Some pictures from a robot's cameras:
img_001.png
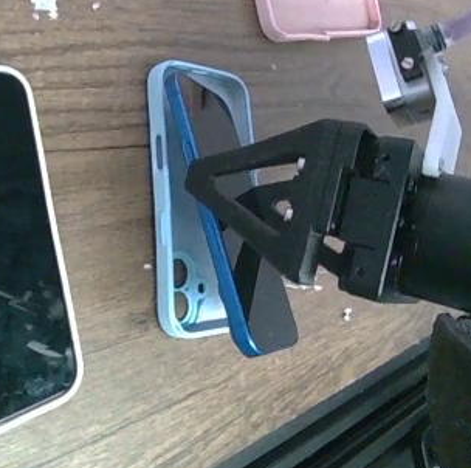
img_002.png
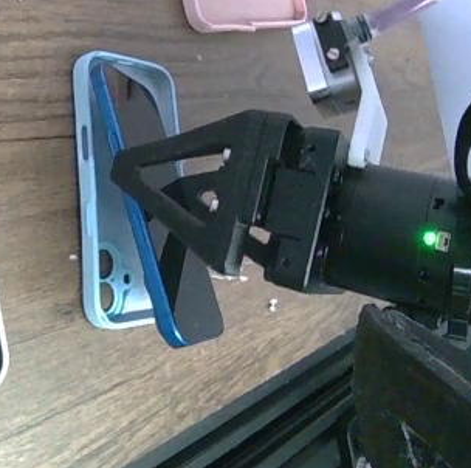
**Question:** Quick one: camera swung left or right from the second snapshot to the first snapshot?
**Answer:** Left

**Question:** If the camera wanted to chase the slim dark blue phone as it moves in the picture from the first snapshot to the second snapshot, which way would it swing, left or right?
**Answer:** Left

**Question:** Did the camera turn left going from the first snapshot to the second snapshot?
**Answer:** No

